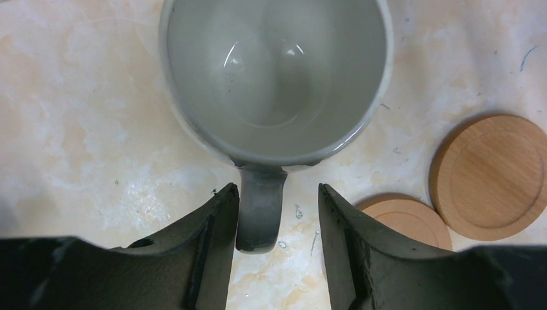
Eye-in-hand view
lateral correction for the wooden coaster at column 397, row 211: right by 8.1 cm
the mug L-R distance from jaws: left by 0.1 cm
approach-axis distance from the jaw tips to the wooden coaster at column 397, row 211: 1.0 cm
